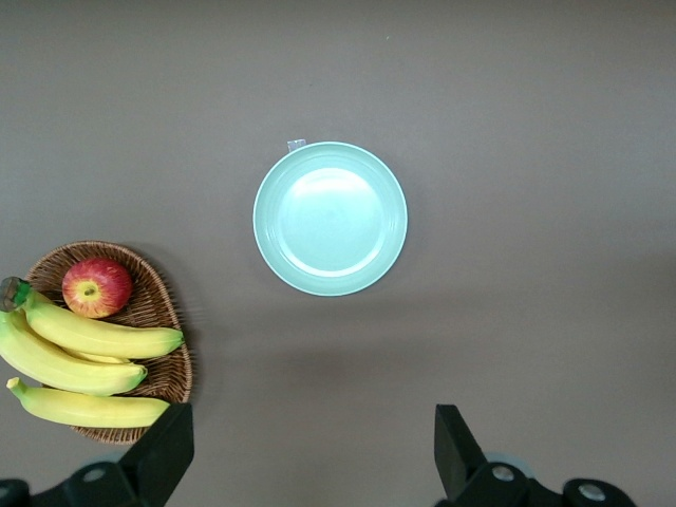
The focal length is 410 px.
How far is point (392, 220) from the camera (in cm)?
53.3
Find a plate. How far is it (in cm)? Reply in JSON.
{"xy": [330, 206], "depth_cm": 54.1}
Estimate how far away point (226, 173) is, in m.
0.55
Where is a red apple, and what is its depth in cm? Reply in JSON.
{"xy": [97, 284], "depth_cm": 50.0}
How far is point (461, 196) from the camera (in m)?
0.54
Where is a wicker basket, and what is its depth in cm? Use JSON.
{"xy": [149, 308], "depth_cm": 55.4}
